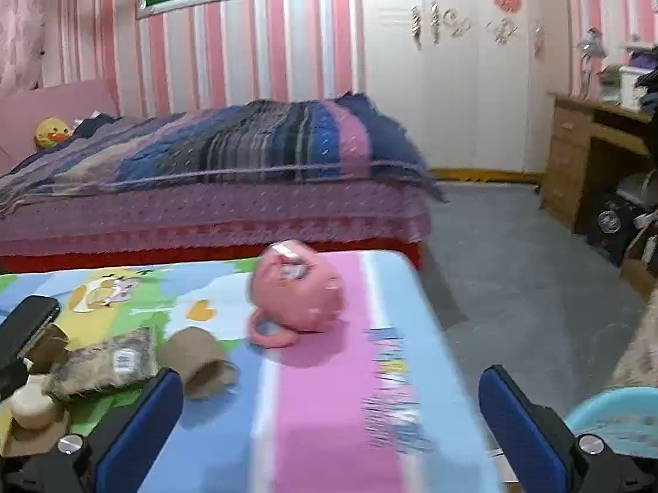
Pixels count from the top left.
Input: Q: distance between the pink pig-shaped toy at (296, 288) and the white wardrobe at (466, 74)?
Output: approx. 2.38m
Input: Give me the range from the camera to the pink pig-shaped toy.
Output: approx. 0.32m
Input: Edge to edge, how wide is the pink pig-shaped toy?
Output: approx. 0.09m
